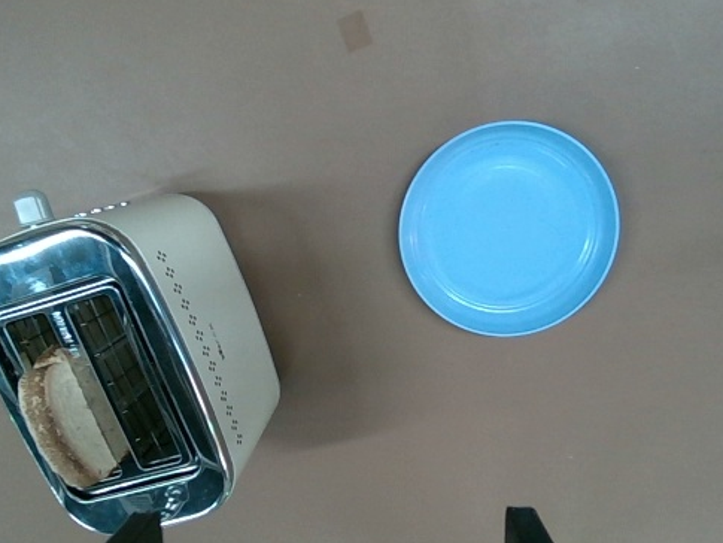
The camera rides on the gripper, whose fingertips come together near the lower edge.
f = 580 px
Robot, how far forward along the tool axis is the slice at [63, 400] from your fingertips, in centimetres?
Approximately 23.5 centimetres

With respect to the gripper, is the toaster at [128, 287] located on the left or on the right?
Left

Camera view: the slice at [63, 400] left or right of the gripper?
Left

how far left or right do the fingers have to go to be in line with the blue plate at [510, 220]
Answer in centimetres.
Right 13.6 centimetres

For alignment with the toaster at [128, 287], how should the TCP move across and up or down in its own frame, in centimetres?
Left 16.0 centimetres, then up 5.2 centimetres

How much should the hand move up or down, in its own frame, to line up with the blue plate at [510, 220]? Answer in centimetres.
Up 10.5 centimetres

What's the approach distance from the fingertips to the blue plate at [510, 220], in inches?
Approximately 15.2 inches

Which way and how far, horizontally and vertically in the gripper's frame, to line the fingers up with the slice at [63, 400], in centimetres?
Left 20.8 centimetres, then down 2.8 centimetres

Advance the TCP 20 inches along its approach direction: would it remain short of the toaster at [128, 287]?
No

